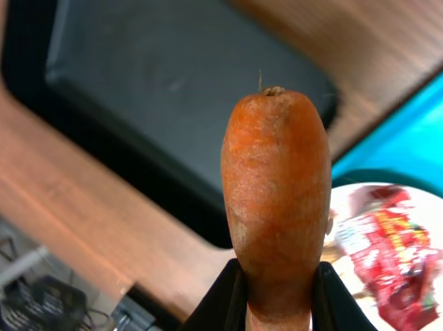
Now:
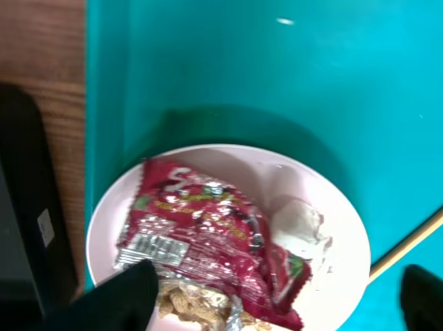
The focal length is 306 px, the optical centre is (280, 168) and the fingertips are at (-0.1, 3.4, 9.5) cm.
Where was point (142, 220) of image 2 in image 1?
[361, 216]
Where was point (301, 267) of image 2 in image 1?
[430, 306]
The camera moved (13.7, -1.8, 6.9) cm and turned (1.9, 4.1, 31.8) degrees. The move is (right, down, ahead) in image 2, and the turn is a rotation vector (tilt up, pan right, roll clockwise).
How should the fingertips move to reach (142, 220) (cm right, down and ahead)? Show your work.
Same point in image 1: (361, 216)
Lens distortion: small
With the camera's turn undone = (361, 216) rotated by (-1.9, -4.1, -31.8) degrees = (355, 182)
Shift in x = 355 − 142 = 213 px
Pixels from centre = 355 − 280 = 75 px
Depth = (focal length × move right − pixels from centre × move ahead) / shift = (306 × 13.7 − 75 × 6.9) / 213 = (4192.2 − 517.5) / 213 = 3674.7 / 213 = 17.3 cm
Right of the camera = (x − centre x) × depth / focal length = (142 − 280) × 17.3 / 306 = -7.8 cm
Down from the camera = (y − centre y) × depth / focal length = (220 − 168) × 17.3 / 306 = 2.9 cm
Offset = (right, down, depth) − fingertips = (-7.8, 2.9, 17.3) − (-0.1, 3.4, 9.5) = (-7.7, -0.5, 7.8) cm
Between the fingers? no
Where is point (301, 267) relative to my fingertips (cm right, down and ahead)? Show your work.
Same point in image 1: (430, 306)
Lens distortion: small
With the camera's turn undone = (430, 306) rotated by (-1.9, -4.1, -31.8) degrees = (457, 220)
Shift in x = 457 − 301 = 156 px
Pixels from centre = 457 − 280 = 177 px
Depth = (focal length × move right − pixels from centre × move ahead) / shift = (306 × 13.7 − 177 × 6.9) / 156 = (4192.2 − 1221.3) / 156 = 2970.9 / 156 = 19.0 cm
Right of the camera = (x − centre x) × depth / focal length = (301 − 280) × 19.0 / 306 = 1.3 cm
Down from the camera = (y − centre y) × depth / focal length = (267 − 168) × 19.0 / 306 = 6.1 cm
Offset = (right, down, depth) − fingertips = (1.3, 6.1, 19.0) − (-0.1, 3.4, 9.5) = (1.4, 2.7, 9.5) cm
Between the fingers? no
